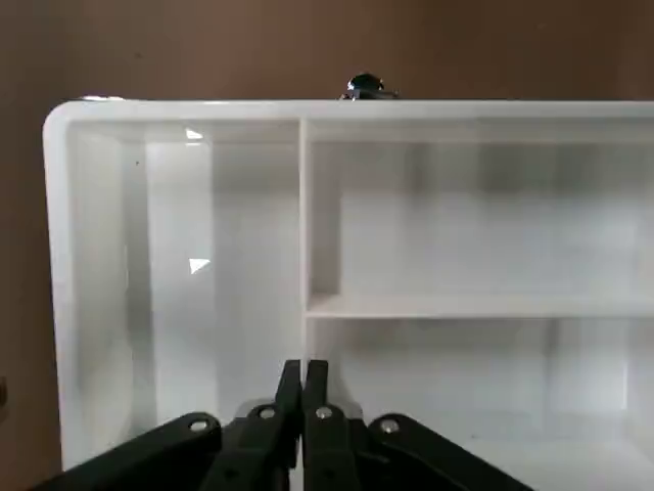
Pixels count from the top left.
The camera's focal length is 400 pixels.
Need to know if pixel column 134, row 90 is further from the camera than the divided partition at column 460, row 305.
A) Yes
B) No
A) Yes

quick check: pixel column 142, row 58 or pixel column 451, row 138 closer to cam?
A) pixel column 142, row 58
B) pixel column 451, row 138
B) pixel column 451, row 138

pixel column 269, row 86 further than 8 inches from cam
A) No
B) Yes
B) Yes

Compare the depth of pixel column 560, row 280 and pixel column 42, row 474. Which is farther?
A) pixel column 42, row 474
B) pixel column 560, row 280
A) pixel column 42, row 474

